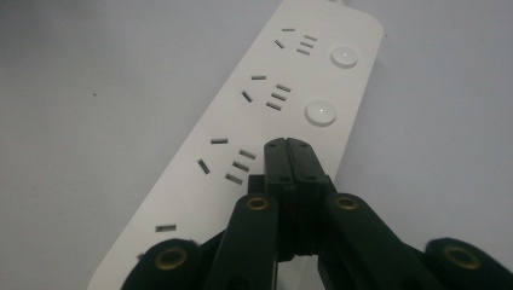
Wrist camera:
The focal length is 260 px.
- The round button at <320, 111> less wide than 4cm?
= Yes.
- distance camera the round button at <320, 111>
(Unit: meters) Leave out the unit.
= 0.128
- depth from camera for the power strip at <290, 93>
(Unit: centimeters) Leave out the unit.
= 13.5
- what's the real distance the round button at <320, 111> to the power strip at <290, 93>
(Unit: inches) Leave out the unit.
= 0.7
